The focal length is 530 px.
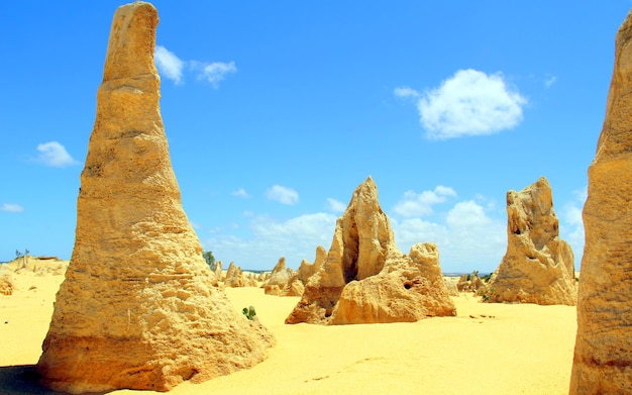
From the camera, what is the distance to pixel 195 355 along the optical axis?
643cm

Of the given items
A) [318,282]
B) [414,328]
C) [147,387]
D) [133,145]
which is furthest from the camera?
[318,282]

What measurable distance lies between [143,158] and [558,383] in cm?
574

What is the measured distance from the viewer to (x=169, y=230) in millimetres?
7070

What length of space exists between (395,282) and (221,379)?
499 centimetres

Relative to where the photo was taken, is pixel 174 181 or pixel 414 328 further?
pixel 414 328

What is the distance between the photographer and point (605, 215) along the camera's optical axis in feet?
13.9

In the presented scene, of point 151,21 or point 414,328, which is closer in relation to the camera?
point 151,21

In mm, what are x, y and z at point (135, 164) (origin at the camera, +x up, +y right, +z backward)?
(446, -2410, -7086)

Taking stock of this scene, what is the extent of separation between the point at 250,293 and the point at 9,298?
31.8ft

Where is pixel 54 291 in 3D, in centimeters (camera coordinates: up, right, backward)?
(-415, -1157, -2341)

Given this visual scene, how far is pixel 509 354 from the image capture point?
7434 mm

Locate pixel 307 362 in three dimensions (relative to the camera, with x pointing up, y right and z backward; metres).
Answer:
(-2.28, -0.12, -7.33)

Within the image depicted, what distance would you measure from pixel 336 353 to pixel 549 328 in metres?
4.40

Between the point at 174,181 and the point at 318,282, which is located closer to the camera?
the point at 174,181

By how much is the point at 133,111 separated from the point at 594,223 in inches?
228

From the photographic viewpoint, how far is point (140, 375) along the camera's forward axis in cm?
605

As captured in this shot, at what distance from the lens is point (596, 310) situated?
13.4 ft

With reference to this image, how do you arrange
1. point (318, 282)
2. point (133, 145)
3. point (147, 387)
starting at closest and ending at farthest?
1. point (147, 387)
2. point (133, 145)
3. point (318, 282)

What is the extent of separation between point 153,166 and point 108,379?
2.74 metres

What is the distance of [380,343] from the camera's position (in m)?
8.01

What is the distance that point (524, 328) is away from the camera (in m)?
9.62

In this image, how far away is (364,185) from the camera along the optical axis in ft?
41.6
